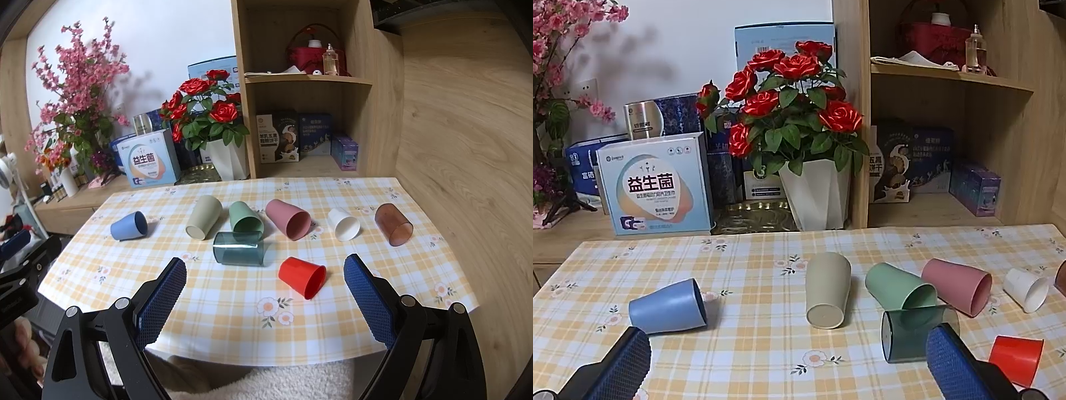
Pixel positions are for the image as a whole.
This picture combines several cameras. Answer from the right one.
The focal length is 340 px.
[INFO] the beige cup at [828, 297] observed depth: 464 mm
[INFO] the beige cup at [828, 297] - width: 65 mm
